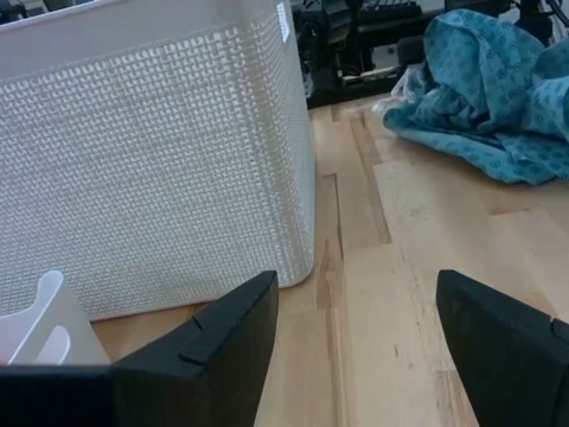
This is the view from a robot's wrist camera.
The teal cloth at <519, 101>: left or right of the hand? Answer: Right, judging by the image.
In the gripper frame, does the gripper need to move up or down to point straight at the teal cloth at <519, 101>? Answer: You'd move up.
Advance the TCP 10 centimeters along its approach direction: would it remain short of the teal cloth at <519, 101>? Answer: Yes.
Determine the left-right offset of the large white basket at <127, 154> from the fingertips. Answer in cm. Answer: It's 14.1 centimeters left.
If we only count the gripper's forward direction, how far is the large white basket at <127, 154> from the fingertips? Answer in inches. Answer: Around 6.1 inches to go.
